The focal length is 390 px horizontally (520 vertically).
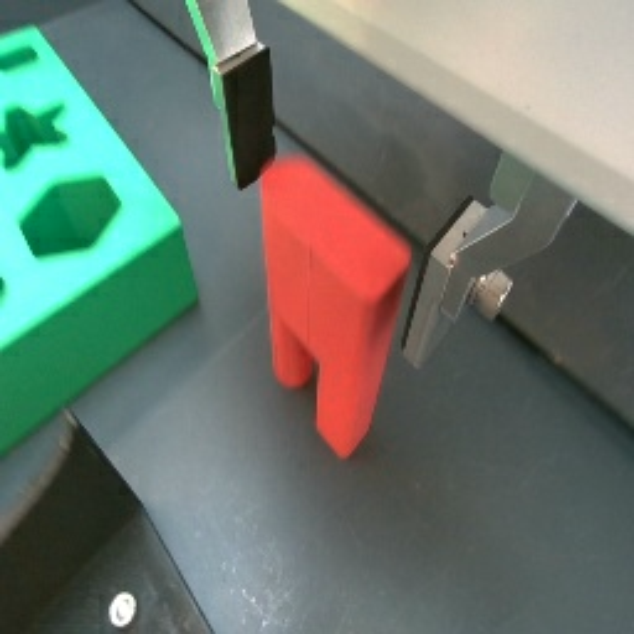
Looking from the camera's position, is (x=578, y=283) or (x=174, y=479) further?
(x=578, y=283)

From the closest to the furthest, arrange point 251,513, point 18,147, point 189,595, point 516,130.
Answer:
point 516,130, point 189,595, point 251,513, point 18,147

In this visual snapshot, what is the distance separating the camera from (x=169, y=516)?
0.19 meters

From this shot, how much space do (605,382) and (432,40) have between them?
210 millimetres

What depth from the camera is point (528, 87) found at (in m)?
0.06

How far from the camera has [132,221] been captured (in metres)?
0.21

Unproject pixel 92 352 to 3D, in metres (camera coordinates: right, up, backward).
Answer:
(-0.118, -0.015, -0.210)

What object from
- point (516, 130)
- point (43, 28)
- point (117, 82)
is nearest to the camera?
point (516, 130)

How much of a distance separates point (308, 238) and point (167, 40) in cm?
36.6

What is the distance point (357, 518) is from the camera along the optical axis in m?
0.19

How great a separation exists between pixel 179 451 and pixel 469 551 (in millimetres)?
150

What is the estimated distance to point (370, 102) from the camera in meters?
0.28

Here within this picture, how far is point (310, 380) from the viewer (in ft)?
0.74

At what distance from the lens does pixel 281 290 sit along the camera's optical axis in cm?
16.9

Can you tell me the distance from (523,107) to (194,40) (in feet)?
1.30

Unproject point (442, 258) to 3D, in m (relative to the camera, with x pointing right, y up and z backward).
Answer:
(0.037, 0.012, -0.109)

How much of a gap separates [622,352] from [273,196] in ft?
0.66

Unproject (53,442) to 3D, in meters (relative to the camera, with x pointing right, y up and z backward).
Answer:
(-0.137, -0.050, -0.204)

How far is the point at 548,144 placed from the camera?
0.07 meters

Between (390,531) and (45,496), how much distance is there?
0.15 metres

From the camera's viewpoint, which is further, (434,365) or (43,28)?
(43,28)

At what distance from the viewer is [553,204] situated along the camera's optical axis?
83 millimetres
